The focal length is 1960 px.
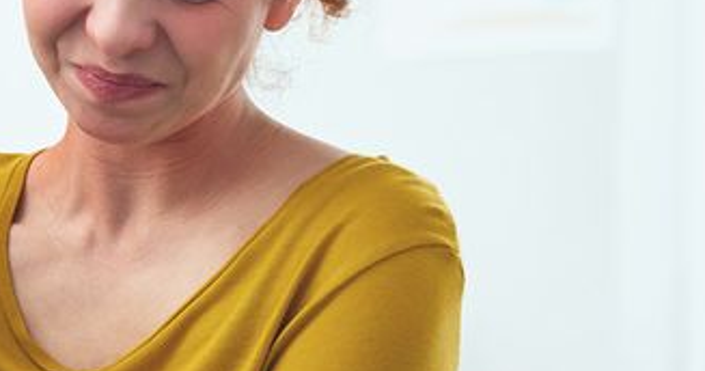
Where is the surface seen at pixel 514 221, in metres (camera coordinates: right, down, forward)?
(0.26, 0.06, 3.14)

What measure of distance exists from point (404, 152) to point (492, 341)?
339mm

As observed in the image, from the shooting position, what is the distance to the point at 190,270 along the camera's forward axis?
4.15 ft

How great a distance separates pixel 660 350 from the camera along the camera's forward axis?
119 inches

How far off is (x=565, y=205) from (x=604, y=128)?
0.45 feet

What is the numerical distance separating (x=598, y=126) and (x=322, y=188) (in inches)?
74.5

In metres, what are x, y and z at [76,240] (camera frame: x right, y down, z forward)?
(-0.19, 0.04, 1.32)

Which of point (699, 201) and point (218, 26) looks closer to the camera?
point (218, 26)

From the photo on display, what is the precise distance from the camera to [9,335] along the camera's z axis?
4.16 feet

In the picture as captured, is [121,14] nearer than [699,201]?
Yes

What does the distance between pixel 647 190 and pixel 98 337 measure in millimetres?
1893

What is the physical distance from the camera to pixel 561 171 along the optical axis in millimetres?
3111

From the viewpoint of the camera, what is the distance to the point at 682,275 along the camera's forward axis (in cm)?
302

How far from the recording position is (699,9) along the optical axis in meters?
3.02

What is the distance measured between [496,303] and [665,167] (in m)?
0.34

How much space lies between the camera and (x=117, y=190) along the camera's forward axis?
4.36ft

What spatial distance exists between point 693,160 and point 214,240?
1.85 meters

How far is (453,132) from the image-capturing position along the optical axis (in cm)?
318

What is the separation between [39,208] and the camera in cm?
136

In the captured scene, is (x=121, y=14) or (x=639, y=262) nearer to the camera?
(x=121, y=14)

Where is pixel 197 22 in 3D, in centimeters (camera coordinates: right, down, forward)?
(-9, -10, 118)
